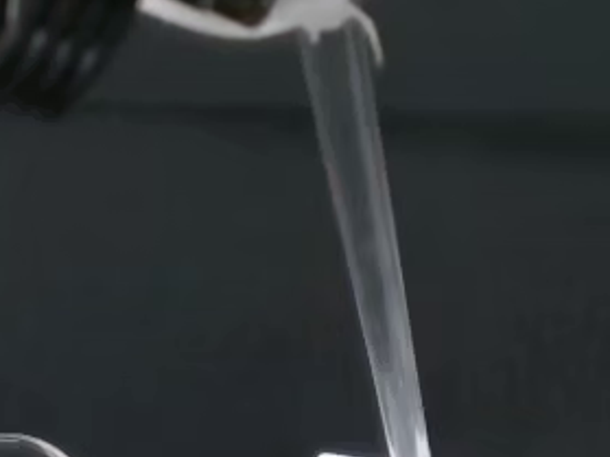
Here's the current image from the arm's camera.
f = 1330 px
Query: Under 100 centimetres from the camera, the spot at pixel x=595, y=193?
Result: yes
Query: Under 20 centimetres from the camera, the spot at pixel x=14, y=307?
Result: no
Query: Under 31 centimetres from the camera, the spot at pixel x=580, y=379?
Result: no
